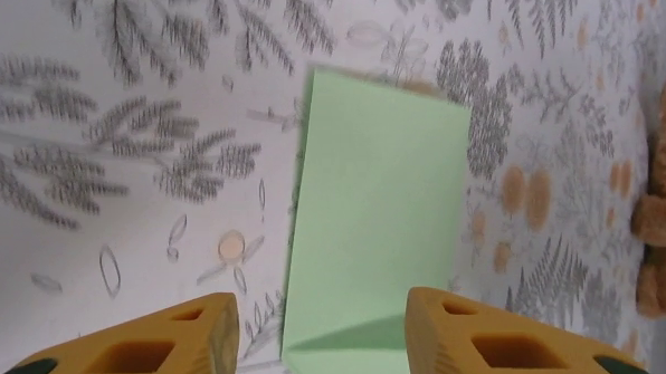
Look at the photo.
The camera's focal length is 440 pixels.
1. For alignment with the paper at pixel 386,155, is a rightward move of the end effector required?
yes
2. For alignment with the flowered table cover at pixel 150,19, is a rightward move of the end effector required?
no
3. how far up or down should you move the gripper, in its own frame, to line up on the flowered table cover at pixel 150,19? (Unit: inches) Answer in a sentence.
The up/down move of the end effector in its own frame that lines it up with the flowered table cover at pixel 150,19 is 2.1 in up.
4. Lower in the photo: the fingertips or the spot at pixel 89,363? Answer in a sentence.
In the photo, the spot at pixel 89,363 appears lower than the fingertips.
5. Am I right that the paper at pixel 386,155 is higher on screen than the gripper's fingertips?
Yes.
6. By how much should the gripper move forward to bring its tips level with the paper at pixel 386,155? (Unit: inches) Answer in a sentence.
Moving straight along its axis, the tool tip reaches the level of the paper at pixel 386,155 after 3.6 in.
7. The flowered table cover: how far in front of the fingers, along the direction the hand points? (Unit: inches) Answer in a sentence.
Along where the gripper points, the separation between its tips and the flowered table cover is 1.8 in.
